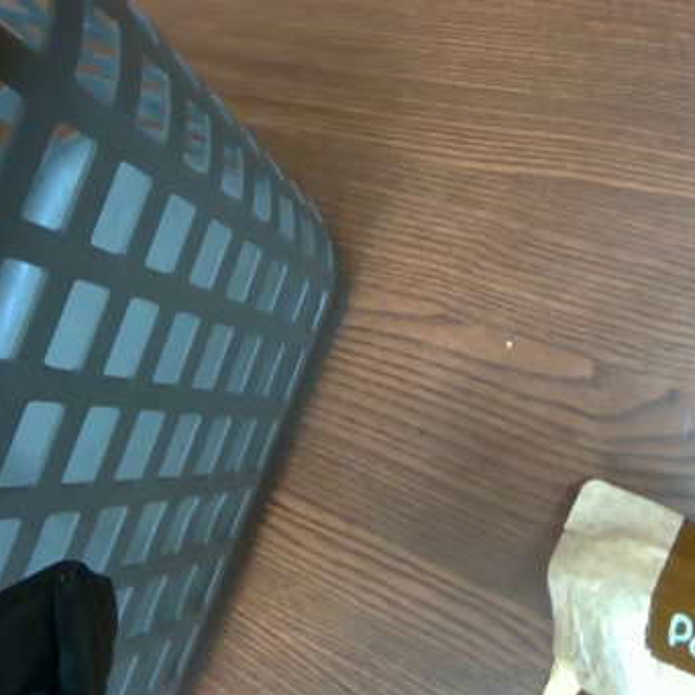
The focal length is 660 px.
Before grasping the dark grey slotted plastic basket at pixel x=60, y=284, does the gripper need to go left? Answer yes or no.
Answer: Yes.
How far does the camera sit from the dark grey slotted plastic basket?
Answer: Approx. 17.6 cm.
